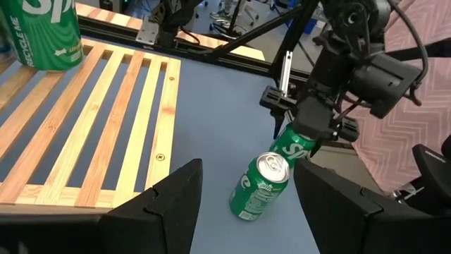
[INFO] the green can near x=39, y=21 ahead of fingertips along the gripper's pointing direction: 5.4 in
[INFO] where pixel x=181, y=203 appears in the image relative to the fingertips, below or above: below
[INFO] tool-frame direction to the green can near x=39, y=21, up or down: up
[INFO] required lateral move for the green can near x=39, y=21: left
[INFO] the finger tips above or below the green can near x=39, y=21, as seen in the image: below
